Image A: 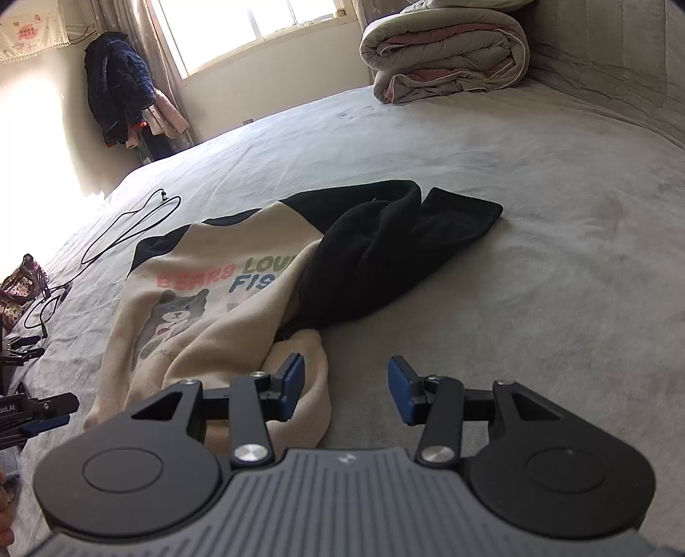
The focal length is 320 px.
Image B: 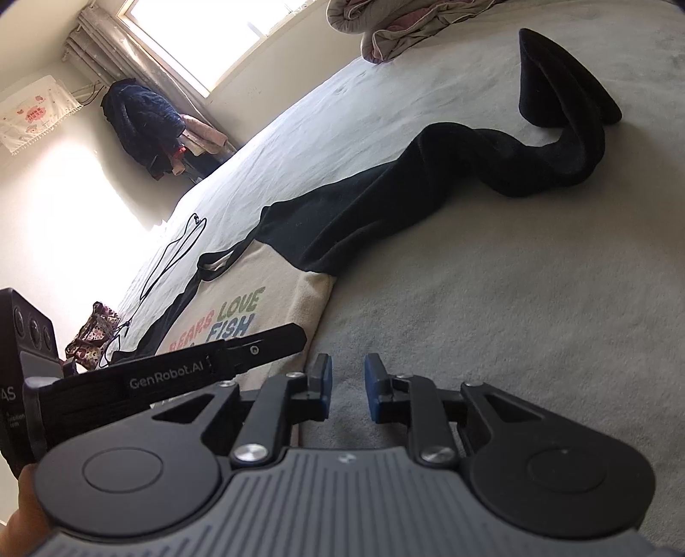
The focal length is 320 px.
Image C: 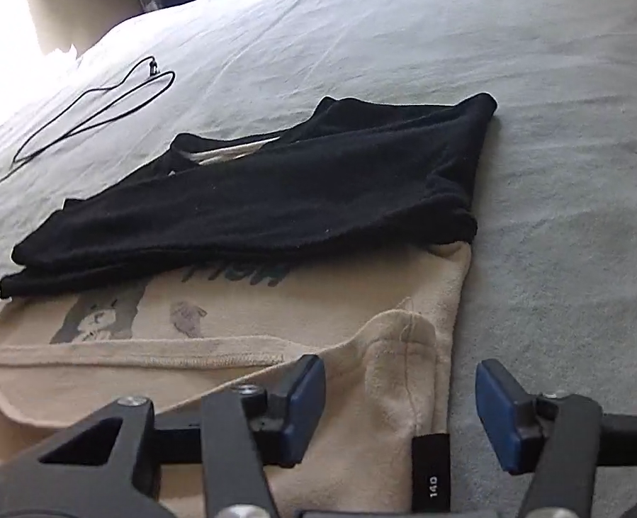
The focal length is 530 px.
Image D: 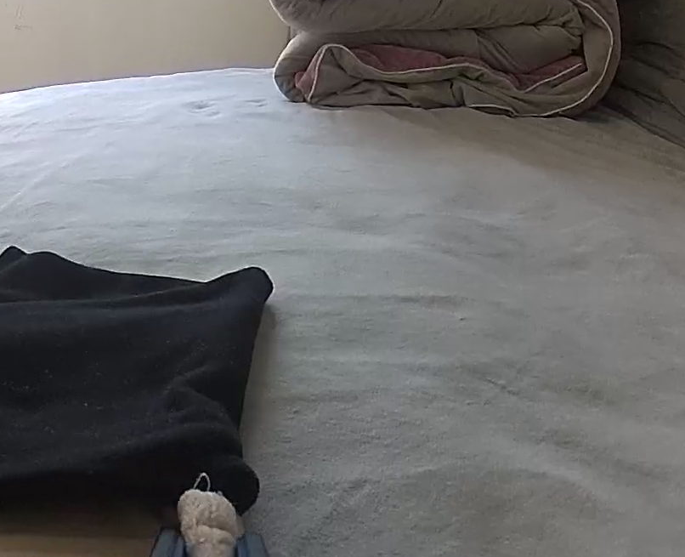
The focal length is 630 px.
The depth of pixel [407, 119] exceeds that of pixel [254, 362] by 47.0 cm.
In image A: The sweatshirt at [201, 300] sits 32.6 cm from the camera.
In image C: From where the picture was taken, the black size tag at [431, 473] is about 14.3 cm away.
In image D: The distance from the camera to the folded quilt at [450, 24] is 80.0 cm.
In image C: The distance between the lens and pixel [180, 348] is 22.9 cm.
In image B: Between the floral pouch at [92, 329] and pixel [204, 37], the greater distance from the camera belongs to pixel [204, 37].
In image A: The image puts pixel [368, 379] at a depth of 20.4 cm.
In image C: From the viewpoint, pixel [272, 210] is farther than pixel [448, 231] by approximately 7.5 cm.
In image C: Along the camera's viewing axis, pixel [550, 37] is 39.2 cm out.
